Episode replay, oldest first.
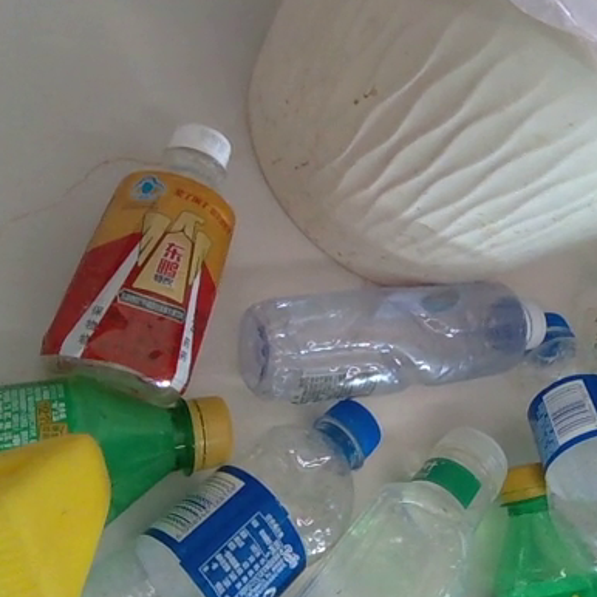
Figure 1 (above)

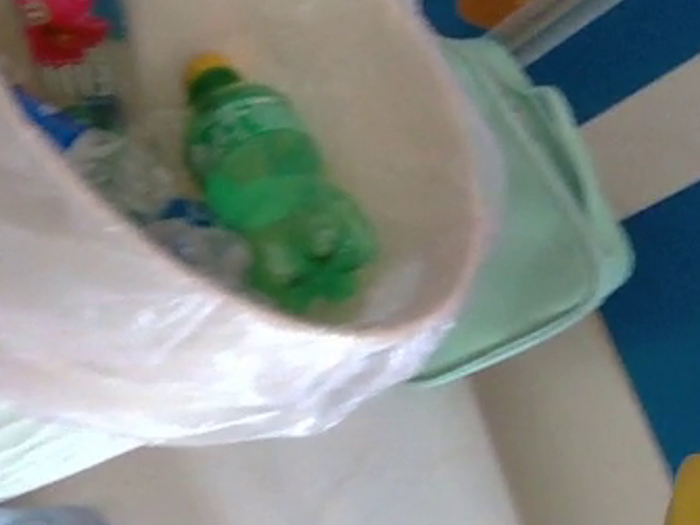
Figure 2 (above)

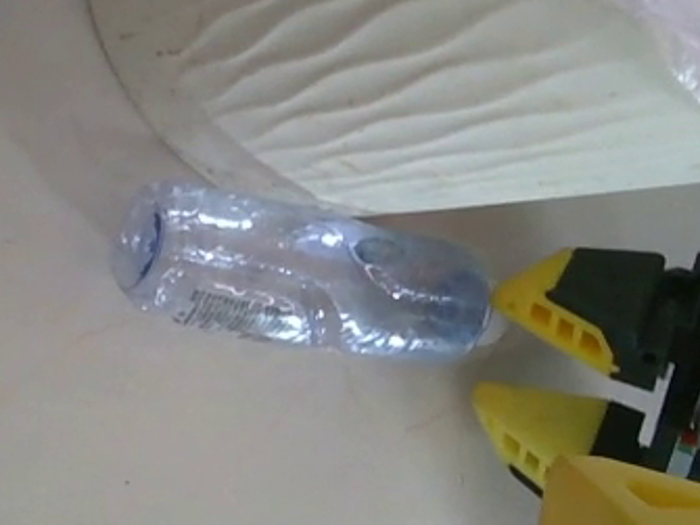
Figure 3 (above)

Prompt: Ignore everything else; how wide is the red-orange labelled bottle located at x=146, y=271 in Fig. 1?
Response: I'd say 0.057 metres.

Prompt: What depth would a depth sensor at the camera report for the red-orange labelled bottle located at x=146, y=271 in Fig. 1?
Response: Estimated at 0.249 metres.

